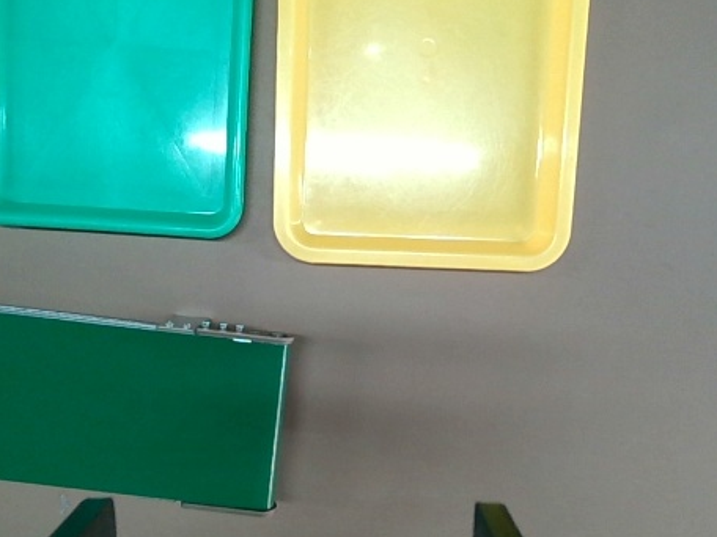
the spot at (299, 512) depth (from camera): 595 mm
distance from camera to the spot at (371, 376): 585 mm
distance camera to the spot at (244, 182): 565 mm
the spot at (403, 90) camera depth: 563 mm
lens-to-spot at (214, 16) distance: 555 mm
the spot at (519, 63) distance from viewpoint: 563 mm
